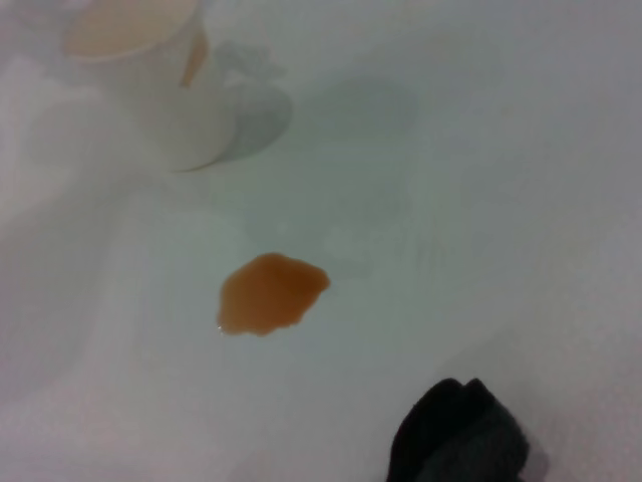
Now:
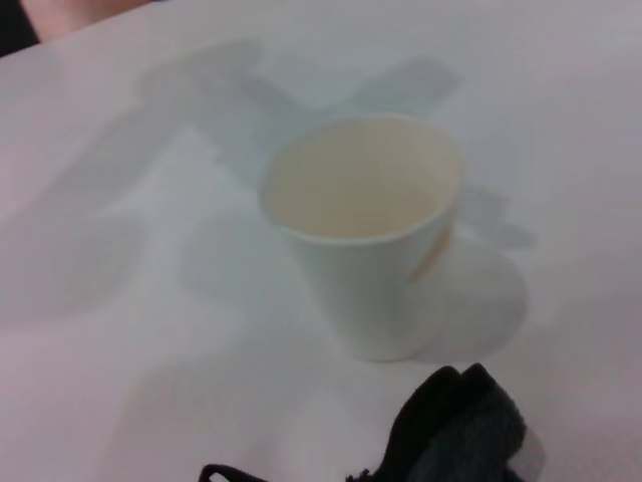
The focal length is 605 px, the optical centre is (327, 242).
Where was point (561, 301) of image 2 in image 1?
[299, 100]
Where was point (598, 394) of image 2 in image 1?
[320, 145]
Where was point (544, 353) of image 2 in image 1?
[287, 132]
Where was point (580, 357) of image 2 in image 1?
[310, 128]
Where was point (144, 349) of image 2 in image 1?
[0, 207]
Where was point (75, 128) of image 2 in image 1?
out of view
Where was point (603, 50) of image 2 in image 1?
out of view
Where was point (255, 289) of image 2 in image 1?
[82, 148]
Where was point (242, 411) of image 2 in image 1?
[80, 221]
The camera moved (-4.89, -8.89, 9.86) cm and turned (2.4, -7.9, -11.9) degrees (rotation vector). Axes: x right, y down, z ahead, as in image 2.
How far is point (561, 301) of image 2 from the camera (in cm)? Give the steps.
In image 1: (299, 100)
Lens distortion: small
Without the rotation = (299, 100) rotated by (-2.4, 7.9, 11.9) degrees = (409, 131)
Disparity in y = 131 − 301 = -170 px
Pixels from centre = 131 − 242 = -111 px
Depth = (focal length × move down − pixels from centre × move ahead) ÷ disparity = (605 × (-8.89) − (-111) × 9.86) ÷ (-170) = (-5378.45 − (-1094.46)) ÷ (-170) = -4283.99 ÷ (-170) = 25.2 cm
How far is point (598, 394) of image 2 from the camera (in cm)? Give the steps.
In image 1: (320, 145)
Lens distortion: small
Without the rotation = (320, 145) rotated by (-2.4, 7.9, 11.9) degrees = (421, 179)
Disparity in y = 179 − 394 = -215 px
Pixels from centre = 179 − 242 = -63 px
Depth = (focal length × move down − pixels from centre × move ahead) ÷ disparity = (605 × (-8.89) − (-63) × 9.86) ÷ (-215) = (-5378.45 − (-621.18)) ÷ (-215) = -4757.27 ÷ (-215) = 22.1 cm
